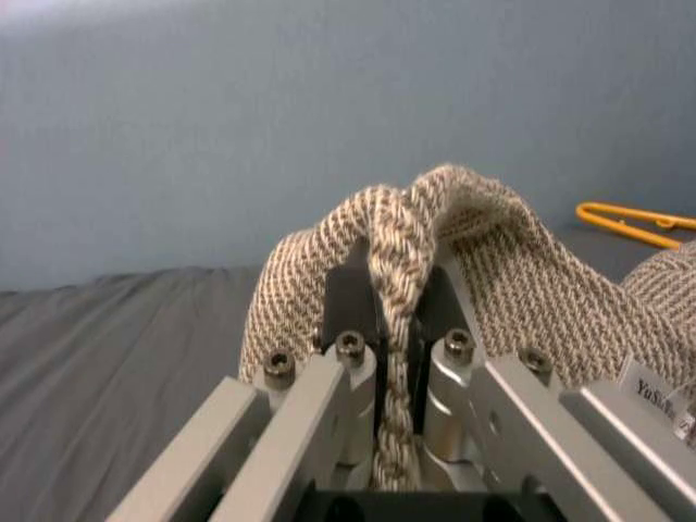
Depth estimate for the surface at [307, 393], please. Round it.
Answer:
3 in.
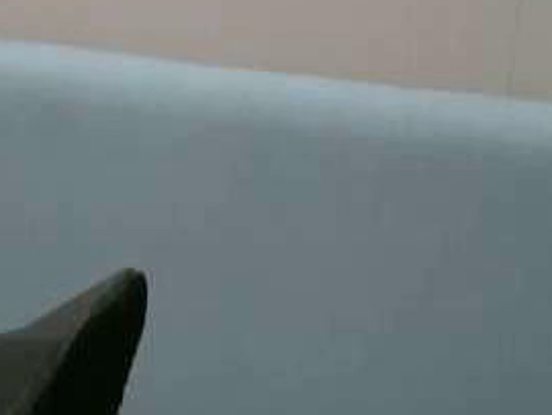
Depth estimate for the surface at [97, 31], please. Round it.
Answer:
37 in.
